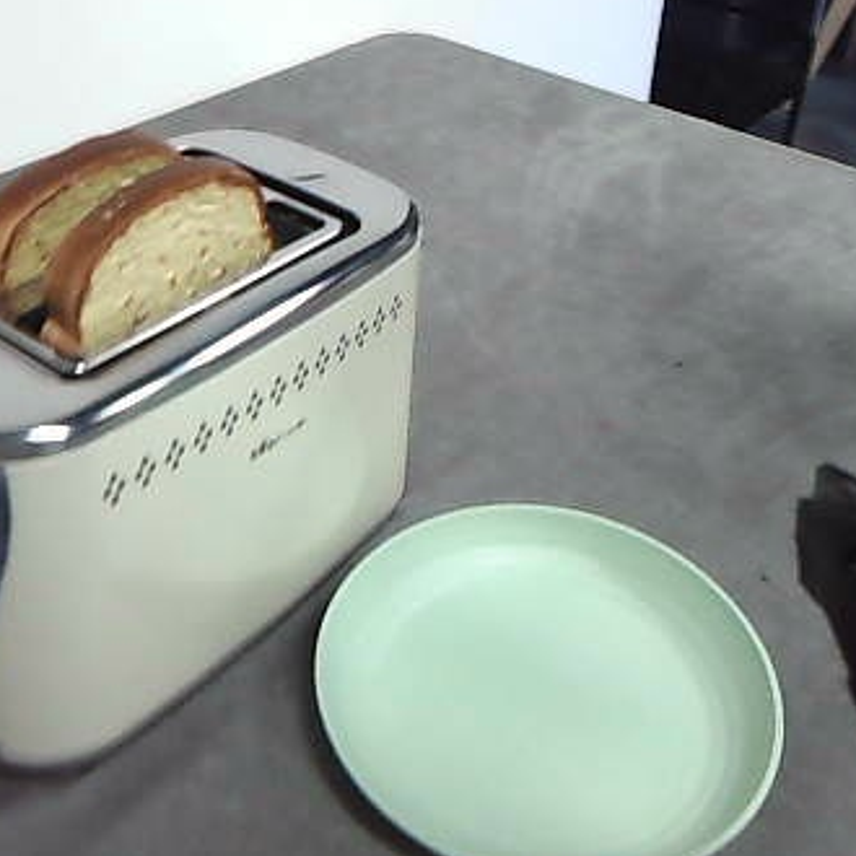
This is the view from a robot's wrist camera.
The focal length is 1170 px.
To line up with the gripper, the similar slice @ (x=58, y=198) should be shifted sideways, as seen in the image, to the right.
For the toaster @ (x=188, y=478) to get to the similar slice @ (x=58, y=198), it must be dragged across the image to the left.
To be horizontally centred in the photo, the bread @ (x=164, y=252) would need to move right.
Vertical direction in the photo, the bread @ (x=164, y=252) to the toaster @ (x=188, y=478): down.
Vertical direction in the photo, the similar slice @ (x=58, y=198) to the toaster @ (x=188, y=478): down.
